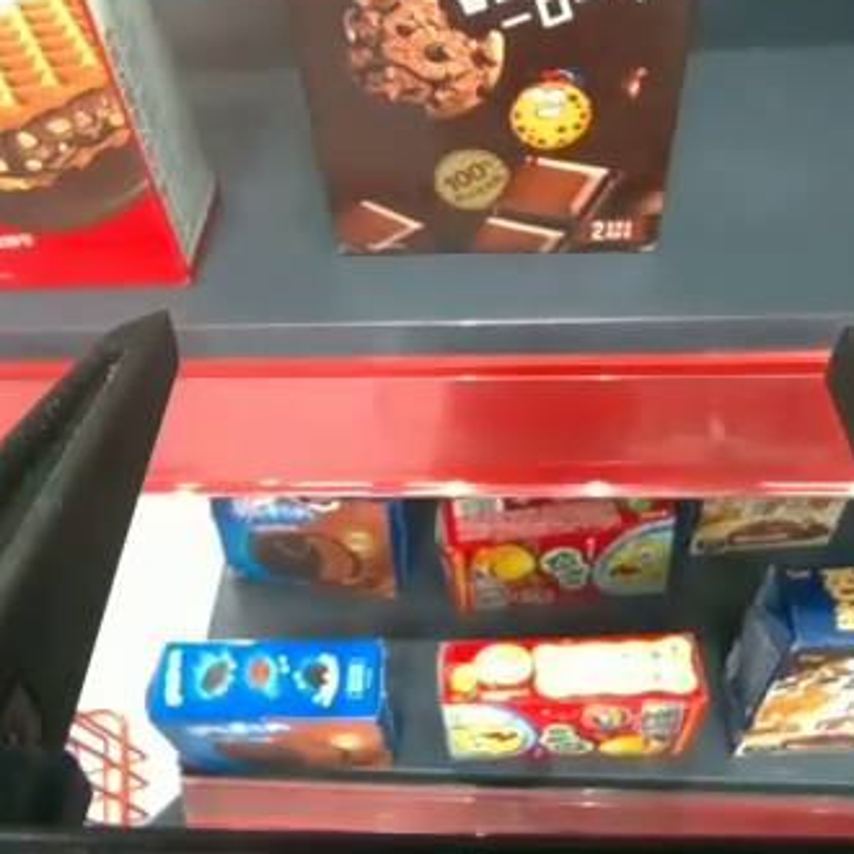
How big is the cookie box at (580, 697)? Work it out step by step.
True span ≈ 14.8 cm
Edges: (444, 701), (708, 694)
Apparent span = sqrt((708 - 444)^2 + (701 - 694)^2) = 264 px
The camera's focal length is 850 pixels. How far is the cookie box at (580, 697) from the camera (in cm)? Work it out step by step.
Distance = focal length * true span / apparent span = 850 * 14.8 / 264 = 47.7 cm
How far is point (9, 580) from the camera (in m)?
0.080
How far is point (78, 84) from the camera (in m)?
0.192
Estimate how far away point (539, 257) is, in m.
0.233
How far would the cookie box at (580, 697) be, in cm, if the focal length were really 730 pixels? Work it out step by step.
Distance = focal length * true span / apparent span = 730 * 14.8 / 264 = 40.9 cm
